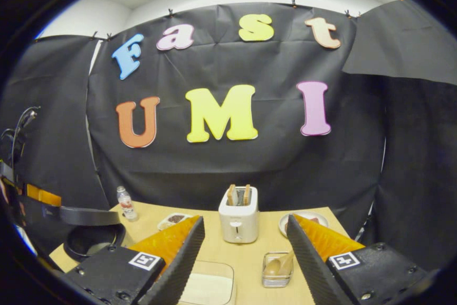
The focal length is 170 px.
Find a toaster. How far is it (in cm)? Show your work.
Pixel: (239, 214)
Edges: (219, 216), (259, 213)
Apparent span = √((259 − 219)² + (216 − 213)²) = 40 px
Actual span ≈ 12.8 cm
Distance = focal length × actual span ÷ apparent span = 170 × 12.8 ÷ 40 = 54.4 cm
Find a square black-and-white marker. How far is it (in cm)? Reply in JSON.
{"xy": [345, 260], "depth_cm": 5.8}
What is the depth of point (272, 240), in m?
0.531
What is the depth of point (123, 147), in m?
0.828
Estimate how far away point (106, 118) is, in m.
0.780
